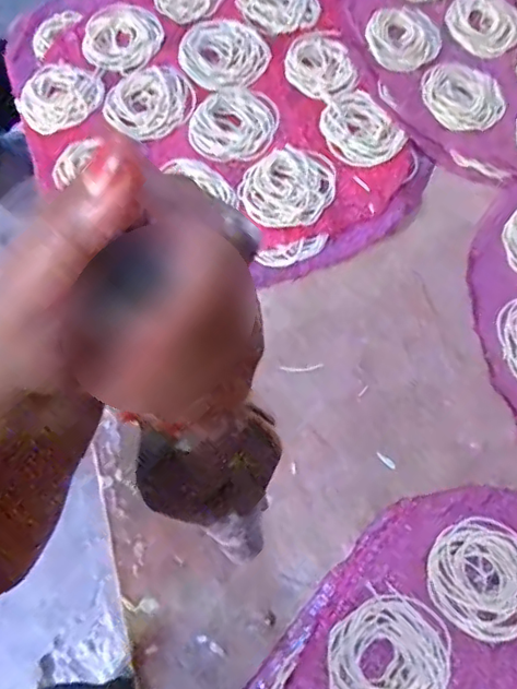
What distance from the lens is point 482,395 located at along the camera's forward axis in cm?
47.0

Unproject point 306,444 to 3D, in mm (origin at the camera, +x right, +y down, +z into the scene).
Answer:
(36, 74, 464)

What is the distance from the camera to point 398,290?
49.6cm

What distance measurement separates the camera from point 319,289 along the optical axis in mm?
496

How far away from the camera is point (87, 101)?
540mm

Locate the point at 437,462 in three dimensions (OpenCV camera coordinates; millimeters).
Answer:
(133, 87, 459)

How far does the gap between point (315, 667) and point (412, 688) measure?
63 millimetres

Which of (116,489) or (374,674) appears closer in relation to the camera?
(374,674)

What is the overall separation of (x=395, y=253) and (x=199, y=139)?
0.649 feet

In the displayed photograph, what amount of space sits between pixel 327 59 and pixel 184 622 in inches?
18.97

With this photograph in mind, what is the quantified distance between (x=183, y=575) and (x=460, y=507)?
0.202 metres

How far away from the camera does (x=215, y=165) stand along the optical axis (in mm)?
520

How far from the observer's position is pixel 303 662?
0.420 m

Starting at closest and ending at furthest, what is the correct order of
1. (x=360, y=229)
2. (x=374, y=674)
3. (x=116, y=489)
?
(x=374, y=674), (x=116, y=489), (x=360, y=229)

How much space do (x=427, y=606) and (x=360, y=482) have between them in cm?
9.1

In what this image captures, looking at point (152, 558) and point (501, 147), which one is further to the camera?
point (501, 147)

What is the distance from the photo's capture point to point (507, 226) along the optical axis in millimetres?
507

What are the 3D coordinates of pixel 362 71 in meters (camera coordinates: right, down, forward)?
(0.096, -0.253, 0.548)

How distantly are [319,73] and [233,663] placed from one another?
48.3 centimetres

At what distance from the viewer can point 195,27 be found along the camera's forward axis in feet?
1.862

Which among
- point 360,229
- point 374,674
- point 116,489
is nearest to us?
point 374,674

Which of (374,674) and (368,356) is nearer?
(374,674)

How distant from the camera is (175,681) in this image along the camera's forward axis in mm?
422
